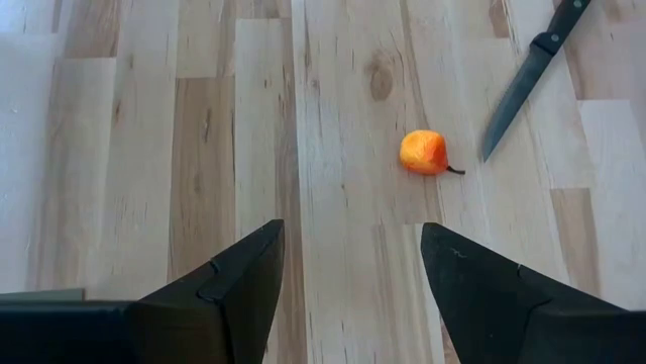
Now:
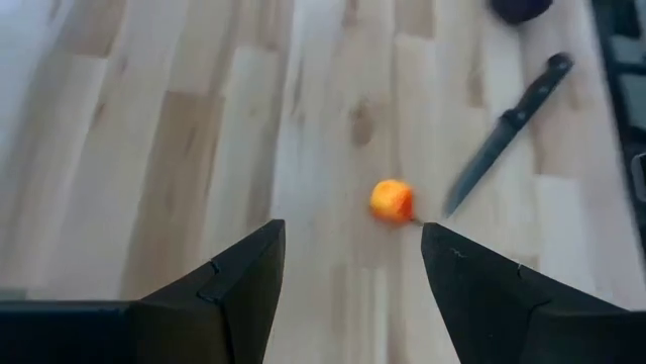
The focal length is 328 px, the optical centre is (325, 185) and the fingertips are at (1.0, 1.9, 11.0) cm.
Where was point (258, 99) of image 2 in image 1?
[269, 69]
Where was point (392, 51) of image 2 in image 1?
out of view
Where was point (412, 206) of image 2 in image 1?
[444, 153]
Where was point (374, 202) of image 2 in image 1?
[403, 157]
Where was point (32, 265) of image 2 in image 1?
[86, 267]
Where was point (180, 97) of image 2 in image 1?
[190, 82]
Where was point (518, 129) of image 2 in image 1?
[553, 54]
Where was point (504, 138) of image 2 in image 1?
[537, 66]
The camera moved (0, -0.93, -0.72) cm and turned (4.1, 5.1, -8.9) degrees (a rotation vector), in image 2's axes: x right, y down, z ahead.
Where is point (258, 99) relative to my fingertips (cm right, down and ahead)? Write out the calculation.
Same point in image 1: (269, 69)
Lens distortion: small
Without the rotation = (269, 69) rotated by (-4.1, -5.1, 8.9) degrees = (257, 84)
Shift in y = 84 - 99 = -15 px
Pixels from centre = 84 - 185 = -101 px
Depth = (focal length * move down - pixels from centre * move ahead) / shift = (328 * (-0.93) - (-101) * (-0.72)) / (-15) = (-305.04 - 72.72) / (-15) = -377.76 / (-15) = 25.2 cm
Right of the camera = (x - centre x) * depth / focal length = (258 - 325) * 25.2 / 328 = -5.1 cm
Down from the camera = (y - centre y) * depth / focal length = (99 - 185) * 25.2 / 328 = -6.6 cm
Offset = (right, down, depth) - fingertips = (-5.1, -6.6, 25.2) - (1.0, 1.9, 11.0) = (-6.1, -8.5, 14.2) cm
If I closed now, would that point be between the fingertips? no
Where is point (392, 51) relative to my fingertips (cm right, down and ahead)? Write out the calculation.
Same point in image 1: out of view, so can't triangulate
Estimated depth ~ 29.3 cm
Right of the camera = (x - centre x) * depth / focal length = (392 - 325) * 29.3 / 328 = 6.0 cm
Down from the camera = (y - centre y) * depth / focal length = (51 - 185) * 29.3 / 328 = -12.0 cm
Offset = (right, down, depth) - fingertips = (6.0, -12.0, 29.3) - (1.0, 1.9, 11.0) = (5.0, -13.9, 18.3) cm
If I closed now, would that point be between the fingertips? no
